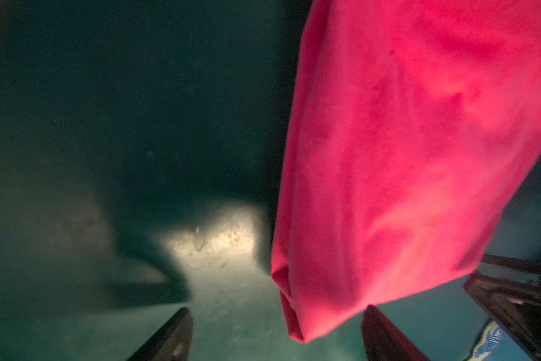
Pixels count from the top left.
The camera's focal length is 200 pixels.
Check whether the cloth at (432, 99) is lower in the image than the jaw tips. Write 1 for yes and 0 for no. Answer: 0.
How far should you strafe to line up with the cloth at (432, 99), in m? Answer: Close to 0.078m to the right.
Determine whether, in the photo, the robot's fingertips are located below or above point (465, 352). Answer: The robot's fingertips appear above point (465, 352) in the photo.
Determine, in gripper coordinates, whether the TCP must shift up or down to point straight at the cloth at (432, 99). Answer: Move the gripper up.
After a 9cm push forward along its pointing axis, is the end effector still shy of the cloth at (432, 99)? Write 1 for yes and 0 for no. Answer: 0
